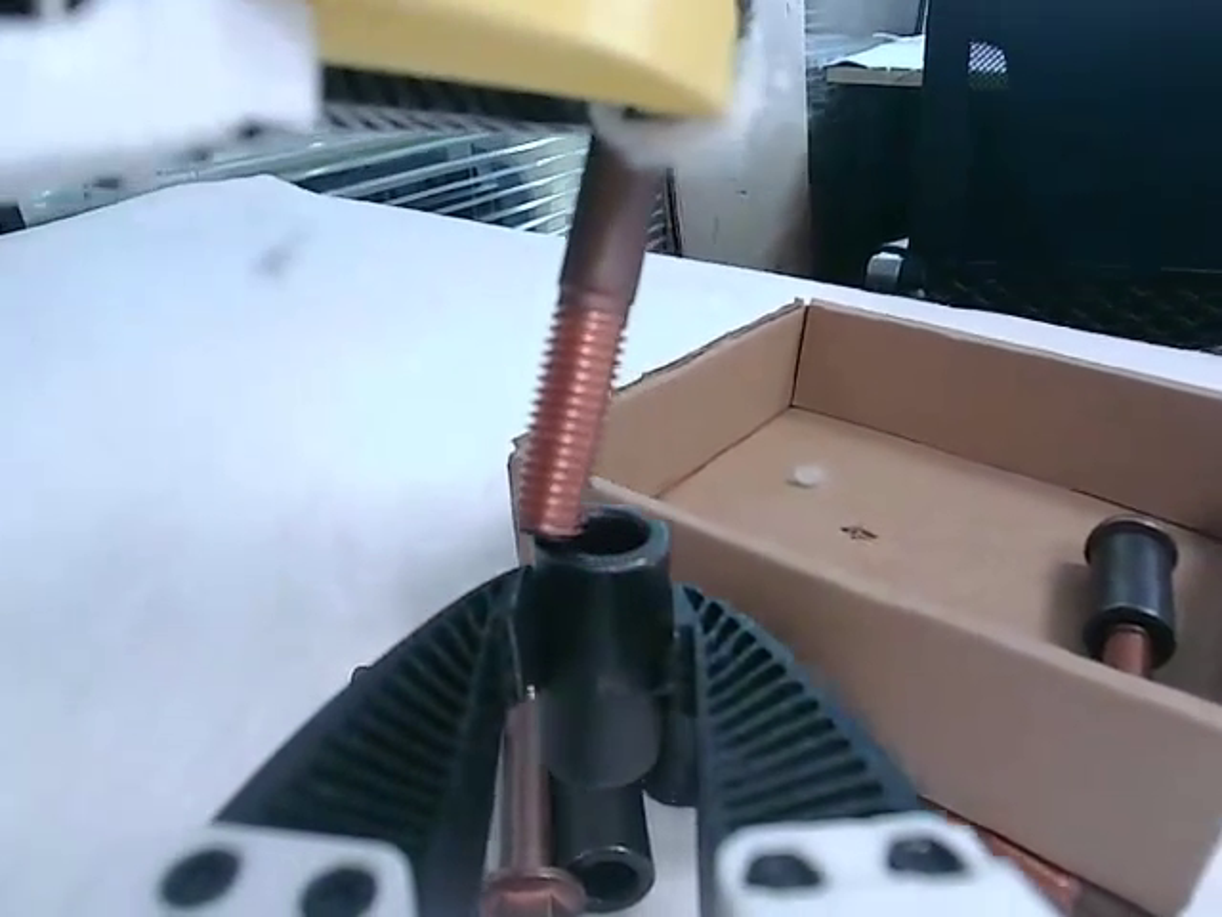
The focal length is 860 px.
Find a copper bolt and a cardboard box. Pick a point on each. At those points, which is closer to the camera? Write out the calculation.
Copper bolt: at (617, 199), depth ≈ 10.5 cm
Cardboard box: at (923, 574), depth ≈ 23.7 cm
Comparison: 10.5 < 23.7
Answer: copper bolt
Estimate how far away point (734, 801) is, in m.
0.08
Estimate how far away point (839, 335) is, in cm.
29.5
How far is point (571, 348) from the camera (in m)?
0.11
